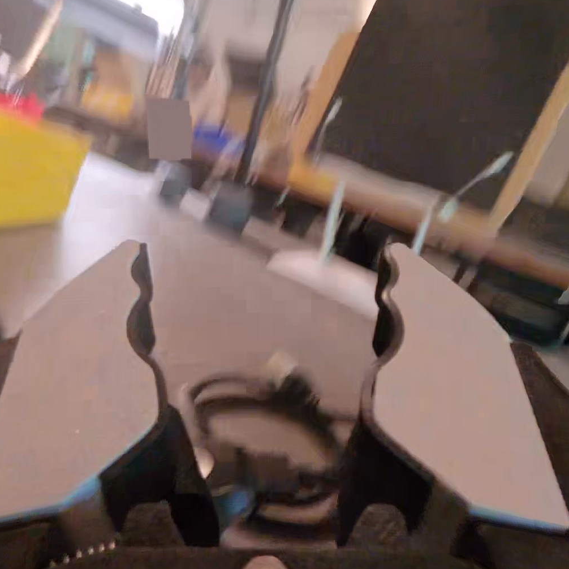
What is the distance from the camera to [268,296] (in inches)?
22.20

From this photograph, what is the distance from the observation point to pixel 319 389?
391 mm

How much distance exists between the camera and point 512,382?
0.274 ft

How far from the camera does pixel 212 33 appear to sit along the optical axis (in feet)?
14.514

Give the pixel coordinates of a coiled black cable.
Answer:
(263, 429)

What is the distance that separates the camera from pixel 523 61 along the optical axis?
578 mm

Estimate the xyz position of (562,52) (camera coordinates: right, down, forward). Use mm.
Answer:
(336, -282, 560)

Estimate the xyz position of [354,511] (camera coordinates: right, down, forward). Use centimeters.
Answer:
(3.6, 11.9, 24.4)

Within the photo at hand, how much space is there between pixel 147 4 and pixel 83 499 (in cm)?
101.0

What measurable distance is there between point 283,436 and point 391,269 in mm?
230

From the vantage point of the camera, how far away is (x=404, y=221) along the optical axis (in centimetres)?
185.2

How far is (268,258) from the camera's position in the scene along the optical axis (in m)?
0.730

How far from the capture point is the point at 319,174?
682 millimetres
